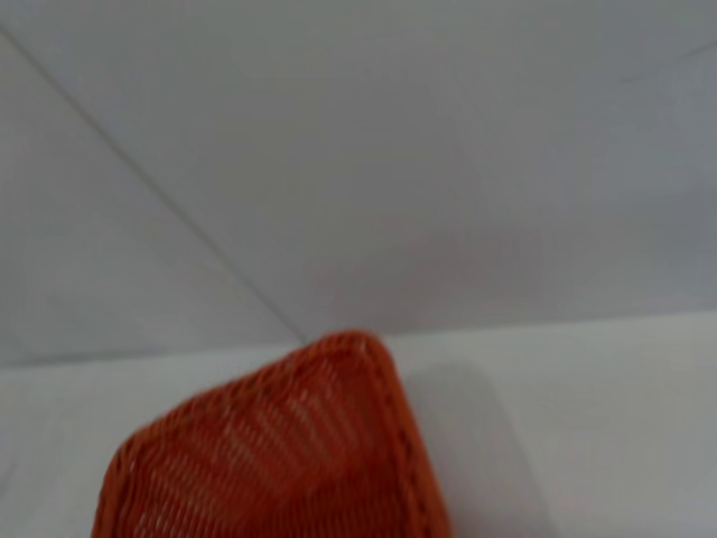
**Roughly how far is point column 62, row 84 from point column 649, row 385 in the actual scene?**
About 36.4 cm, straight-line.

**camera to point column 62, row 84 distance pls**
Approximately 38.7 cm.

**Which one is closer up, point column 229, row 458 or point column 421, row 442?**
It looks like point column 421, row 442 is nearer.

**Could you tell me how far apart point column 229, row 458 and point column 318, row 435 really are?**
Around 5.7 cm.

**Depth to point column 553, row 450, please.**
It's roughly 37.1 cm from the lens.

